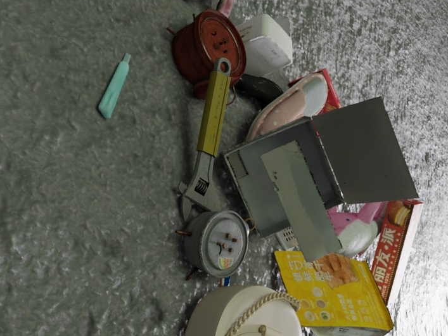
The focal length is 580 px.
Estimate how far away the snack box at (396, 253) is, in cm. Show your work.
Edge pixels: (416, 199), (386, 306)
Actual size across the view ≈ 24.9 cm
Apparent size = √((416 - 386)² + (306 - 199)²) = 111 px
Depth = focal length · actual size / apparent size = 580 · 24.9 / 111 = 130.1 cm
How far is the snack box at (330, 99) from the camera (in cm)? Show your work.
Edge pixels: (315, 71), (331, 110)
Actual size across the view ≈ 9.1 cm
Apparent size = √((331 - 315)² + (110 - 71)²) = 42 px
Depth = focal length · actual size / apparent size = 580 · 9.1 / 42 = 125.7 cm
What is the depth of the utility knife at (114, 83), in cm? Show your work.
Edge pixels: (127, 52), (102, 116)
Actual size across the view ≈ 9.7 cm
Apparent size = √((127 - 102)² + (116 - 52)²) = 69 px
Depth = focal length · actual size / apparent size = 580 · 9.7 / 69 = 81.5 cm
